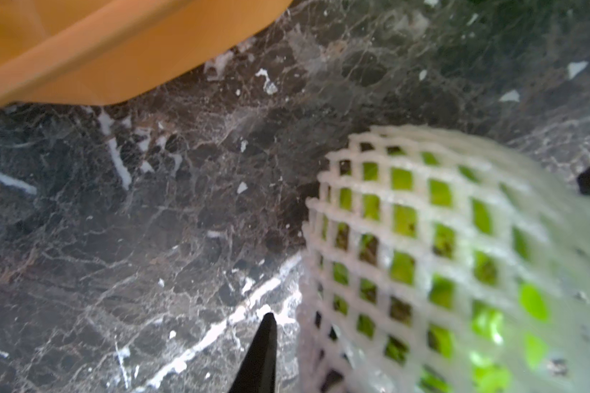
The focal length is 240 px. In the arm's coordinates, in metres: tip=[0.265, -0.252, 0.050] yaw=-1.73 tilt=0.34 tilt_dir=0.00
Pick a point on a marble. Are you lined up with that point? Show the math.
Marble: at (129, 212)
Spot straight below the gripper: (296, 277)
Gap right in the picture ≈ -0.092 m
Gap up in the picture ≈ 0.032 m
Picture right, in the arm's axes = (cos(yaw), sin(yaw)) = (cos(-1.73), sin(-1.73)) = (-0.159, -0.987)
Picture up, in the arm's axes = (-sin(yaw), cos(yaw)) = (0.987, -0.159)
Move = gap right × picture right + gap up × picture up = -0.092 × (-0.159, -0.987) + 0.032 × (0.987, -0.159) = (0.046, 0.086) m
Goal = tip + move = (0.265, -0.252) + (0.046, 0.086) = (0.311, -0.166) m
Length of the move = √(0.046² + 0.086²) = 0.098 m
Lined up (within 0.02 m)? 0.098 ≥ 0.02, so no
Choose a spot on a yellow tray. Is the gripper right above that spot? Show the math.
Yellow tray: at (69, 40)
Spot straight below the gripper: (296, 277)
Gap right in the picture ≈ -0.050 m
Gap up in the picture ≈ 0.087 m
Picture right, in the arm's axes = (cos(yaw), sin(yaw)) = (cos(-1.73), sin(-1.73)) = (-0.159, -0.987)
Picture up, in the arm's axes = (-sin(yaw), cos(yaw)) = (0.987, -0.159)
Move = gap right × picture right + gap up × picture up = -0.050 × (-0.159, -0.987) + 0.087 × (0.987, -0.159) = (0.094, 0.036) m
Goal = tip + move = (0.265, -0.252) + (0.094, 0.036) = (0.359, -0.216) m
Length of the move = √(0.094² + 0.036²) = 0.101 m
Lined up (within 0.02 m)? 0.101 ≥ 0.02, so no
